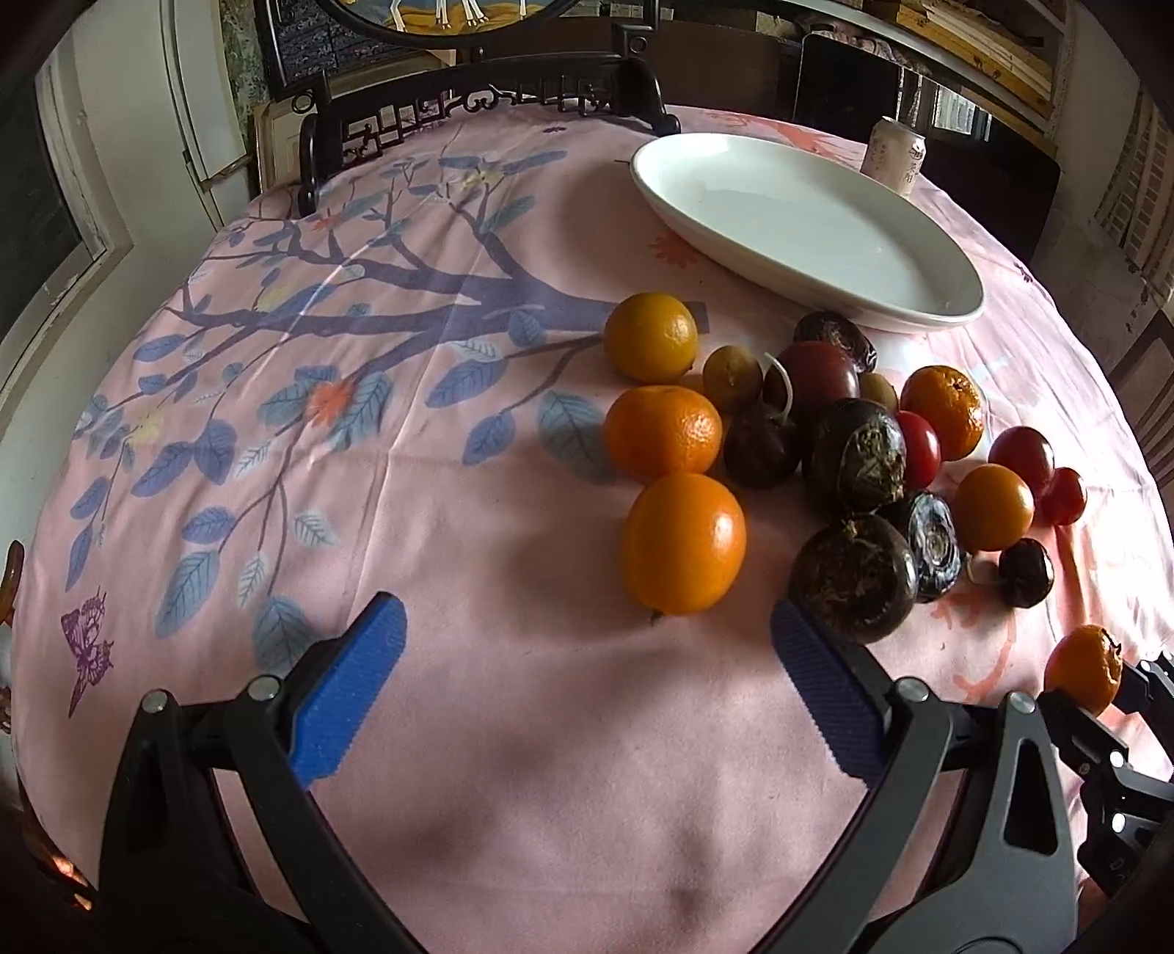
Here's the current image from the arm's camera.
Q: Could you tell me the width of the orange-yellow fruit at (687, 525)?
A: 0.034m
Q: From the camera's point of view, is the orange-yellow fruit at (687, 525) or the red tomato-like fruit at (923, 452) farther away?
A: the red tomato-like fruit
Q: Guess how far the white oval plate is from the lens.
A: 0.262m
Q: How far is the tangerine at (935, 392) from me, looking through this camera?
A: 0.146m
